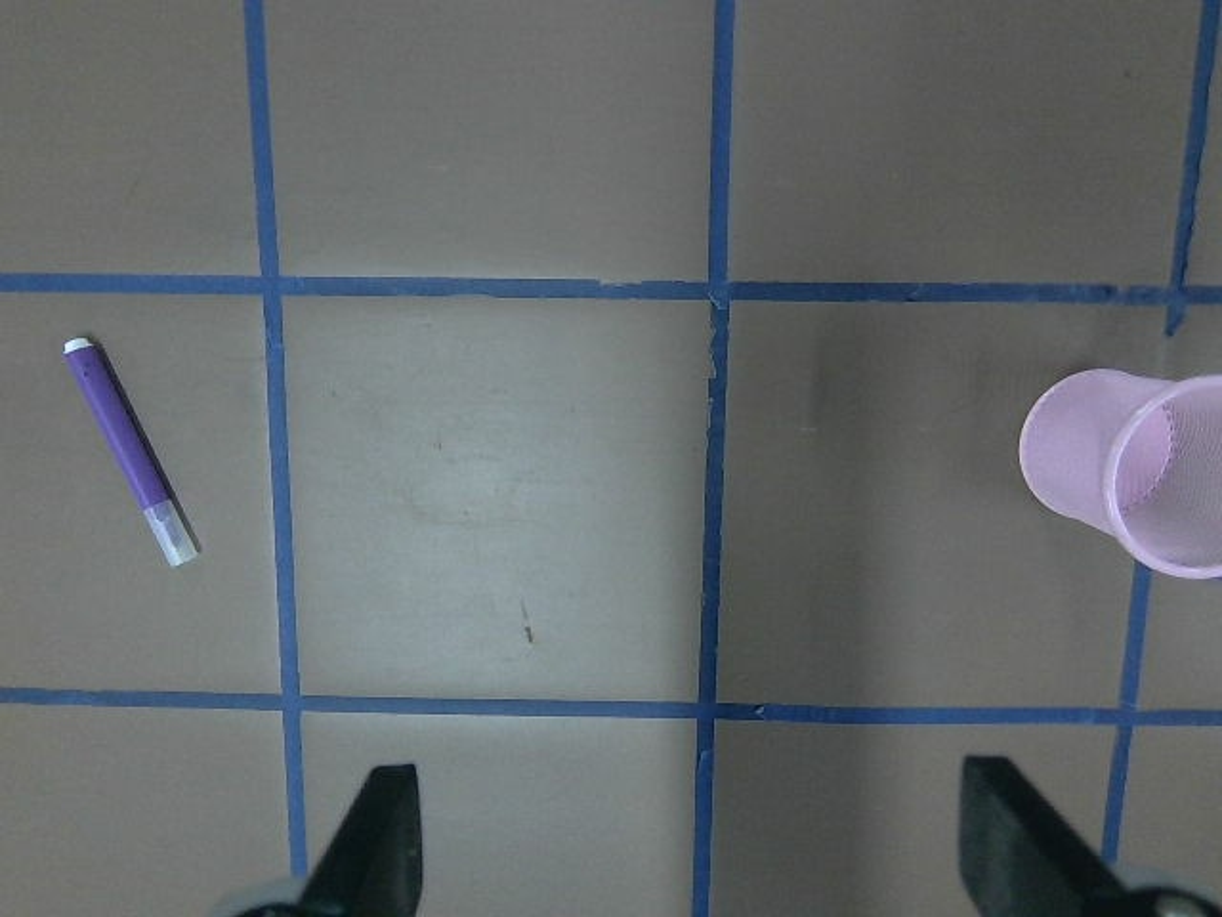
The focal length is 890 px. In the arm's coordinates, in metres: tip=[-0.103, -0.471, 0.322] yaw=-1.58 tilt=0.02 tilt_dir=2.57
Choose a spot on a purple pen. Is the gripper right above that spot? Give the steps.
Purple pen: at (86, 363)
Spot straight below the gripper: (649, 487)
Gap right in the picture ≈ -0.301 m
Gap up in the picture ≈ 0.074 m
Picture right, in the arm's axes = (cos(yaw), sin(yaw)) = (cos(-1.58), sin(-1.58)) = (-0.009, -1.000)
Picture up, in the arm's axes = (-sin(yaw), cos(yaw)) = (1.000, -0.009)
Move = gap right × picture right + gap up × picture up = -0.301 × (-0.009, -1.000) + 0.074 × (1.000, -0.009) = (0.077, 0.300) m
New position = tip + move = (-0.103, -0.471) + (0.077, 0.300) = (-0.026, -0.171) m
Length of the move = √(0.077² + 0.300²) = 0.310 m
Lined up (within 0.02 m)? 0.310 ≥ 0.02, so no
